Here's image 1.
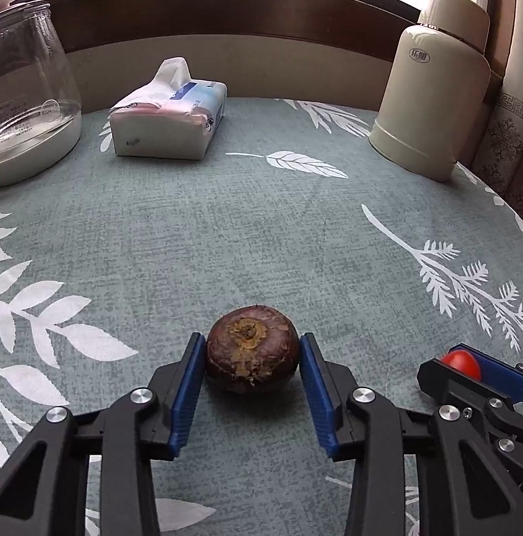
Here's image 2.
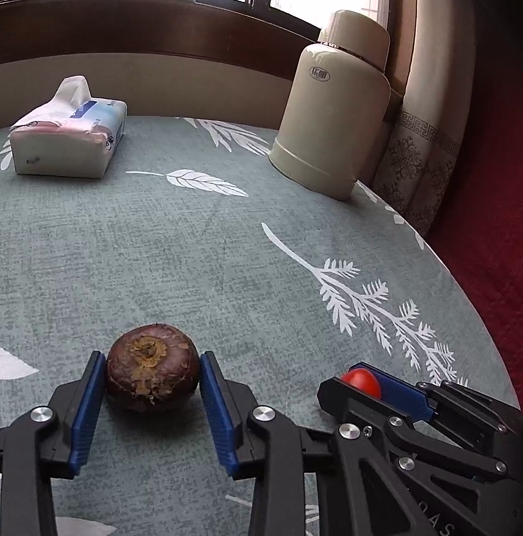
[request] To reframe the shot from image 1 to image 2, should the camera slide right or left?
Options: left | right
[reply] right
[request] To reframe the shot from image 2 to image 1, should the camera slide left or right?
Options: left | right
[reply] left
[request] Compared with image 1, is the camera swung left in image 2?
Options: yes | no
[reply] no
